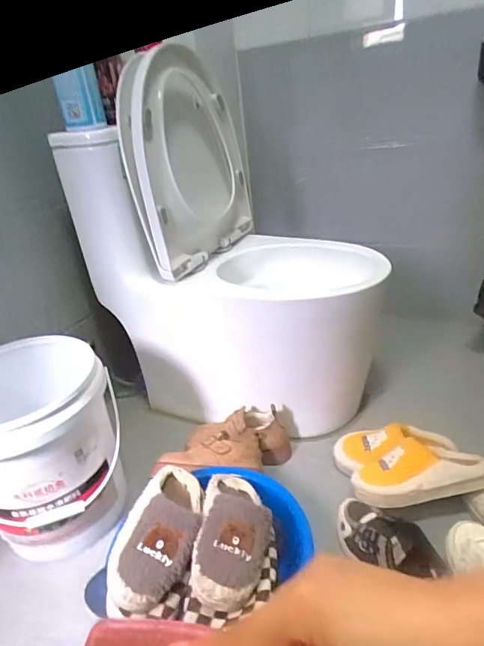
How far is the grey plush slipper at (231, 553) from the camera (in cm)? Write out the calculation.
Edge pixels: (240, 477), (210, 615)
True span parallel to the image plane ≈ 22.4 cm
Span in pixels = √((240 − 210)² + (615 − 477)²) = 141 px
Focal length ≈ 450 px
Depth = focal length × true span / span in pixels = 450 × 22.4 / 141 = 71.5 cm
